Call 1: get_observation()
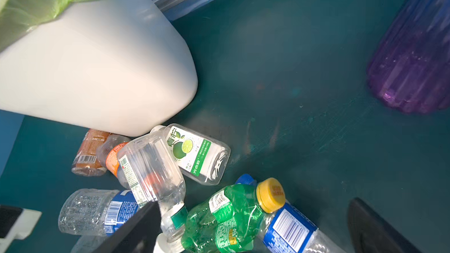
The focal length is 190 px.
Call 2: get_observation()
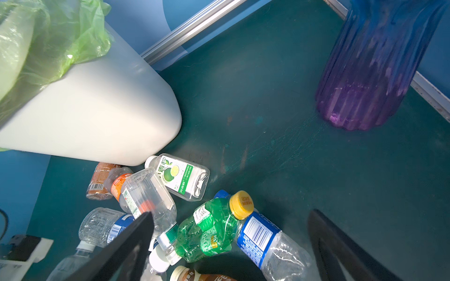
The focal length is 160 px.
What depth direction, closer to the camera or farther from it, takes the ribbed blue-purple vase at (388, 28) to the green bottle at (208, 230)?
Farther.
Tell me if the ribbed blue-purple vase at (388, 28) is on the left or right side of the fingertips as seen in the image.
Right.
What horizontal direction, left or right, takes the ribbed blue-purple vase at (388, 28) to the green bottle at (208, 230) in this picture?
Left.
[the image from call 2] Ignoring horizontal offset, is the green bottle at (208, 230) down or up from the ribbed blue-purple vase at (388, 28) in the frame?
Down.
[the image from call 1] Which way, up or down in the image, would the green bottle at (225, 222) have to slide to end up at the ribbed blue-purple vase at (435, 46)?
Up.
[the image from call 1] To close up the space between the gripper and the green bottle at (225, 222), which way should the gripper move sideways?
Left.
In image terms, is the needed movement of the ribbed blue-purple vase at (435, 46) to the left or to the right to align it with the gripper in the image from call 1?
Left.
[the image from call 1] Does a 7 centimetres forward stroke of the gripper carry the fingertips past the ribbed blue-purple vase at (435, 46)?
No.
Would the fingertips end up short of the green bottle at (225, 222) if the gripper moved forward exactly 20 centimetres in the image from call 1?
No.
